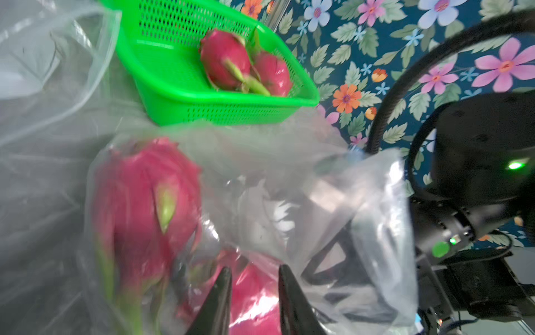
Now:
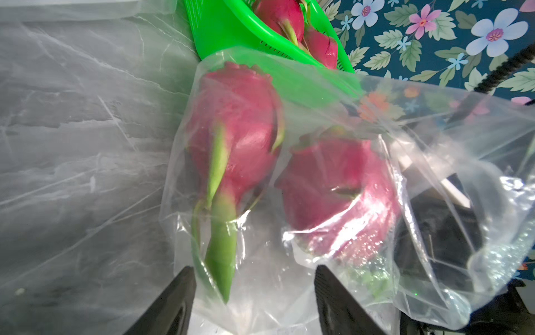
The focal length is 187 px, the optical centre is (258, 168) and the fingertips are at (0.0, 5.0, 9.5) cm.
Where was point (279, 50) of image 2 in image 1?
[208, 104]
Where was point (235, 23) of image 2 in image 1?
[163, 94]
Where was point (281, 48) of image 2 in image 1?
[209, 101]
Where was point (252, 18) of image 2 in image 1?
[173, 88]
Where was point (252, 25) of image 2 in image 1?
[172, 95]
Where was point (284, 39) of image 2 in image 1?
[210, 92]
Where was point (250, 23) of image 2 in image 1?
[171, 94]
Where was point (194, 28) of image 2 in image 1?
[141, 96]
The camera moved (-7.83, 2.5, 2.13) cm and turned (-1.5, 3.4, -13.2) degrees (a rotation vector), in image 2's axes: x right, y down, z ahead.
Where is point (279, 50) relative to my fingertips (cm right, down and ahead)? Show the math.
In image 1: (208, 104)
Lens distortion: small
Without the rotation = (208, 104) rotated by (1.5, -3.4, 13.2) degrees = (212, 86)
Parallax in x = 212 - 279 = -67 px
Pixels from centre = 212 - 258 = -46 px
Depth = (focal length · move right - pixels from centre · move ahead) / parallax = (187 · (-7.83) - (-46) · 2.13) / (-67) = (-1464.21 - (-97.98)) / (-67) = -1366.23 / (-67) = 20.4 cm
Right of the camera ≈ 2.2 cm
Down from the camera ≈ -12.1 cm
Offset = (right, down, depth) - fingertips = (2.2, -12.1, 20.4) - (0.0, 5.0, 9.5) = (2.2, -17.1, 10.9) cm
Between the fingers? no
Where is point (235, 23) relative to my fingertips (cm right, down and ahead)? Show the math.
In image 1: (163, 94)
Lens distortion: small
Without the rotation = (163, 94) rotated by (1.5, -3.4, 13.2) degrees = (169, 64)
Parallax in x = 169 - 235 = -66 px
Pixels from centre = 169 - 258 = -89 px
Depth = (focal length · move right - pixels from centre · move ahead) / parallax = (187 · (-7.83) - (-89) · 2.13) / (-66) = (-1464.21 - (-189.57)) / (-66) = -1274.64 / (-66) = 19.3 cm
Right of the camera ≈ -2.4 cm
Down from the camera ≈ -14.1 cm
Offset = (right, down, depth) - fingertips = (-2.4, -14.1, 19.3) - (0.0, 5.0, 9.5) = (-2.4, -19.1, 9.8) cm
Between the fingers? no
